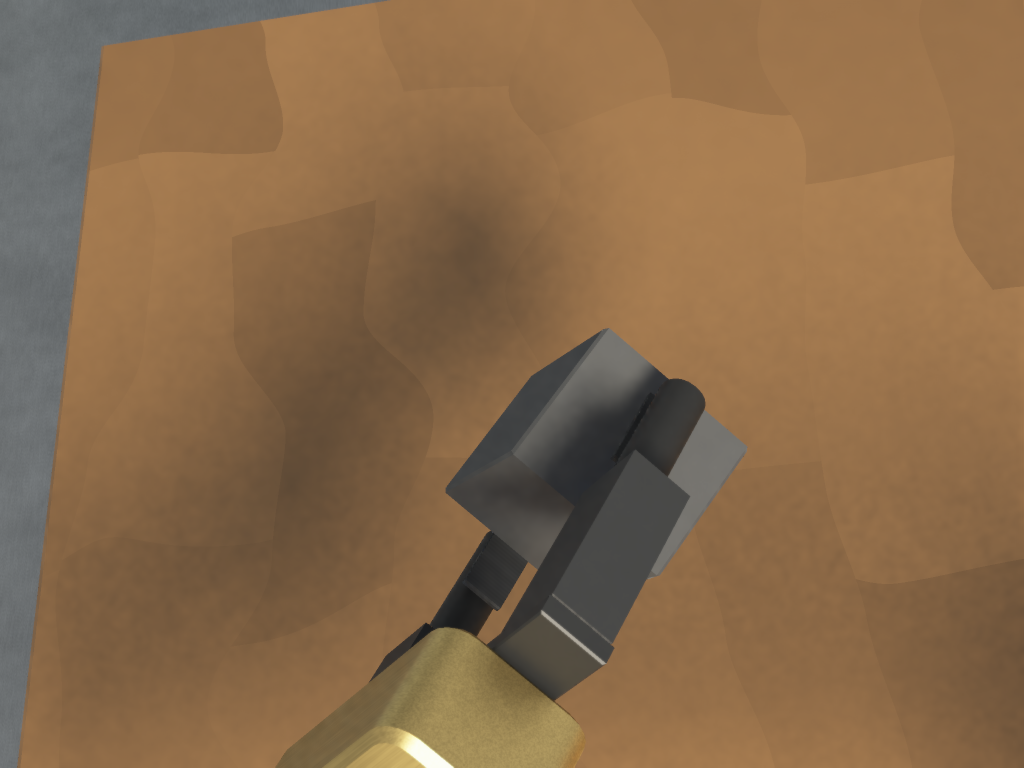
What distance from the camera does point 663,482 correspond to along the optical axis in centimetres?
49.2

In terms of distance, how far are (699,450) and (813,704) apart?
167mm

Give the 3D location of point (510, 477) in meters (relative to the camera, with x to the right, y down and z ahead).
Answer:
(0.000, 0.024, 0.544)

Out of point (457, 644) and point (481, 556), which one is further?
point (481, 556)

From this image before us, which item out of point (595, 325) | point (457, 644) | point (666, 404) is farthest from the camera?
point (595, 325)

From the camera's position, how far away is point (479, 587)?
0.573 meters

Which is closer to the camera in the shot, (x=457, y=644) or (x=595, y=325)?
(x=457, y=644)

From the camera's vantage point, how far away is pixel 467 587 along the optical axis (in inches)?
22.65

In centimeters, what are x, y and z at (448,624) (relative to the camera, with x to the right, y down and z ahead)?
(-1.7, 6.4, 56.5)

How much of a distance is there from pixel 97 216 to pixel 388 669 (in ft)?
1.471

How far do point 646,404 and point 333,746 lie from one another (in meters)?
0.126

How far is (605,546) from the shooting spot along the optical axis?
472mm

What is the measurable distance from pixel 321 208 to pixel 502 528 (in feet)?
1.025

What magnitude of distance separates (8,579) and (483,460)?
1.091 meters

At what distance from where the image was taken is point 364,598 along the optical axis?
737mm

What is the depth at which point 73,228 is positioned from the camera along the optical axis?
1.803 meters

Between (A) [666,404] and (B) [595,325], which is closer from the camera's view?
(A) [666,404]

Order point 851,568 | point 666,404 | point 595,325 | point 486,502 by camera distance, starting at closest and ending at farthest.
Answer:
1. point 666,404
2. point 486,502
3. point 851,568
4. point 595,325

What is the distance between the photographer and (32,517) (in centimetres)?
161.3

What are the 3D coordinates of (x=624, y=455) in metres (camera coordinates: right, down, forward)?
(0.027, 0.017, 0.512)

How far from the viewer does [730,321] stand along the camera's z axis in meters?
0.788

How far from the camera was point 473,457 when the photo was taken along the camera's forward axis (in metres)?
0.580
